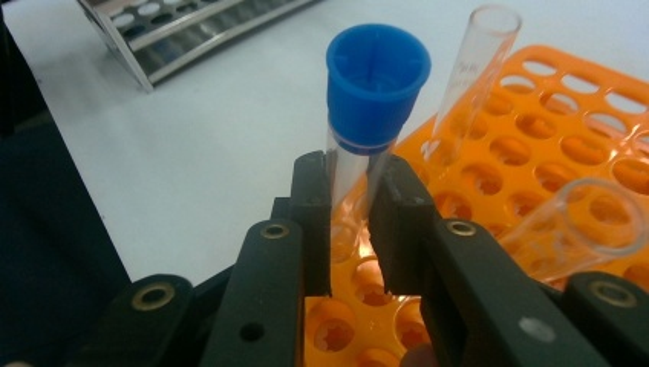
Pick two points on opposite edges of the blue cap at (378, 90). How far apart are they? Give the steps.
Actual size ≈ 2.5 cm
Edges: (378, 25), (378, 152)
Apparent size = 152 − 25 = 127 px
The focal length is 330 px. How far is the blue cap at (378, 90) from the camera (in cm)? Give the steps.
Distance = focal length × actual size / apparent size = 330 × 2.5 / 127 = 6.5 cm
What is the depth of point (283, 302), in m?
0.055
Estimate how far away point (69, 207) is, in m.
0.278
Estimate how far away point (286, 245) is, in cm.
7.0
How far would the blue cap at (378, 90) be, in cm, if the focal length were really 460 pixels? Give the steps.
Distance = focal length × actual size / apparent size = 460 × 2.5 / 127 = 9.1 cm
